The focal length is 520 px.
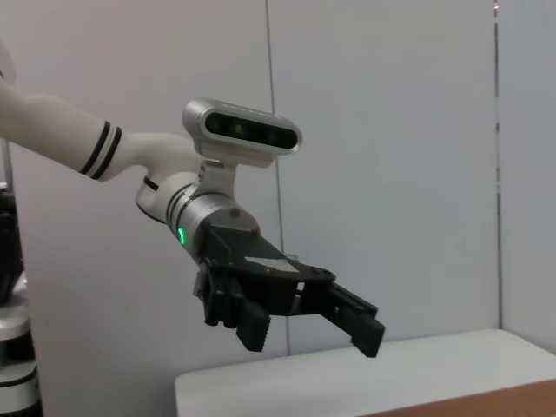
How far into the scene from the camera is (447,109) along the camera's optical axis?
0.92 metres

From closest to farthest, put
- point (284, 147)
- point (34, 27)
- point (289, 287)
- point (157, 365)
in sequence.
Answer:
point (289, 287) < point (284, 147) < point (34, 27) < point (157, 365)

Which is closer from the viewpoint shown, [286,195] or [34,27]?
[34,27]

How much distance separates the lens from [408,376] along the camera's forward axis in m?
0.82

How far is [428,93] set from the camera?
91.3 cm

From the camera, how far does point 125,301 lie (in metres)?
0.82

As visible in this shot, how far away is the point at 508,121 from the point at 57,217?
0.76m

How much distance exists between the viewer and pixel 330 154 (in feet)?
2.89

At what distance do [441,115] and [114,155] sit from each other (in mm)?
620

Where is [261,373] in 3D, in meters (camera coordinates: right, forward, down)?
(-0.035, 0.849, 0.264)

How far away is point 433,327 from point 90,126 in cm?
73.0

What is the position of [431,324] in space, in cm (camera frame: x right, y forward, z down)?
(27.2, 97.7, 21.2)

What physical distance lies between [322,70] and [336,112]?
0.07 m

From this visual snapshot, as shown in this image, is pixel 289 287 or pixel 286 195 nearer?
pixel 289 287

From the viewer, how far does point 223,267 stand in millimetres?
376

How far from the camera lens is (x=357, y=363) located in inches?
34.23

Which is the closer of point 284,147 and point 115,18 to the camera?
point 284,147

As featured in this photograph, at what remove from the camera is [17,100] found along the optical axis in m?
0.46

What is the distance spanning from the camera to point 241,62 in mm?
819

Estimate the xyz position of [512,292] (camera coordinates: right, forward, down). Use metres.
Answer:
(0.415, 0.962, 0.150)

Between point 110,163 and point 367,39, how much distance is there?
53.5cm

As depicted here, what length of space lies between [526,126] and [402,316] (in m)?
0.39

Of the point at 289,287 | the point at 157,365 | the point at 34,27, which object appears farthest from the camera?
the point at 157,365
